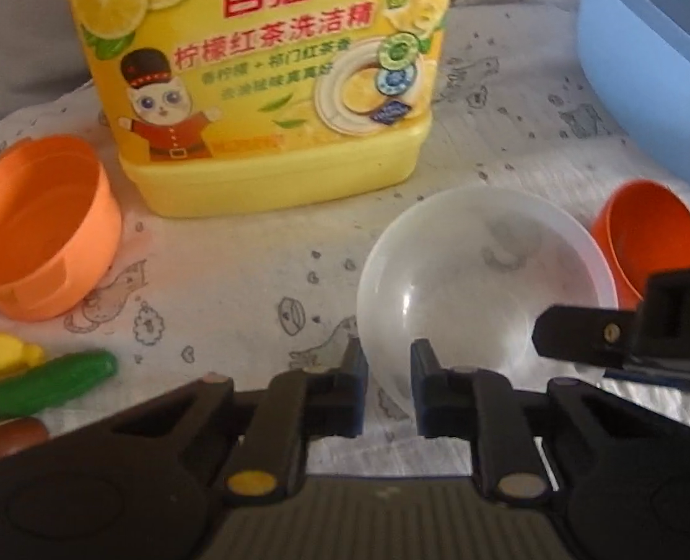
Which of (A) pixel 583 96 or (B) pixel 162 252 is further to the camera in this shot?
(A) pixel 583 96

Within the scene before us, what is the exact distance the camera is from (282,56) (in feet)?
0.486

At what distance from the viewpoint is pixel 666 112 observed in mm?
204

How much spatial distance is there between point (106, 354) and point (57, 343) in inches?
1.19

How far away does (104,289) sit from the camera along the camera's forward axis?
7.64 inches

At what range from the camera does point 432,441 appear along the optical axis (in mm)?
165

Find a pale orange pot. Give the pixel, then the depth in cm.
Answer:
[33,225], 20.3 cm

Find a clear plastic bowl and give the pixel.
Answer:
(480, 275)

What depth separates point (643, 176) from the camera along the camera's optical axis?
232 mm

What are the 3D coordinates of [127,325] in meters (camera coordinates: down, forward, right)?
(0.021, 0.186, -0.095)

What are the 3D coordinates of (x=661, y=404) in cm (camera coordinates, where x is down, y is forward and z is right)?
(6.1, 16.8, 14.1)

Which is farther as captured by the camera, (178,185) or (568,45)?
(568,45)

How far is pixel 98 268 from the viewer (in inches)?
7.39

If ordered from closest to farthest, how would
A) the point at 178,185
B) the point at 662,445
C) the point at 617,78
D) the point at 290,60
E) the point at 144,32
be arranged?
the point at 662,445
the point at 144,32
the point at 290,60
the point at 178,185
the point at 617,78

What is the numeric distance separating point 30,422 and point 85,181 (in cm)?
12.0

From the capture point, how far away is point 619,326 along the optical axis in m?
0.113

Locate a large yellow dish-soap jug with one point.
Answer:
(257, 26)

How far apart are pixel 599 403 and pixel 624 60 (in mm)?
227

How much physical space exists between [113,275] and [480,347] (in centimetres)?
16.7

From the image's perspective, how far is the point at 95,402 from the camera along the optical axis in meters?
0.169
